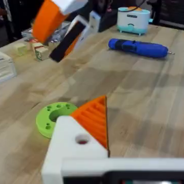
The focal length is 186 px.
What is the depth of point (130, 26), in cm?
78.0
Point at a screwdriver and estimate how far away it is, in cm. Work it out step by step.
Location: (139, 48)
Opposite edges: (107, 44), (168, 52)
Apparent span = sqrt((168 - 107)^2 + (52 - 44)^2) = 62 px
Actual span ≈ 20.7 cm
Distance = focal length * actual span / apparent span = 186 * 20.7 / 62 = 62.1 cm
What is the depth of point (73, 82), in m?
0.501
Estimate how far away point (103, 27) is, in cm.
80.9
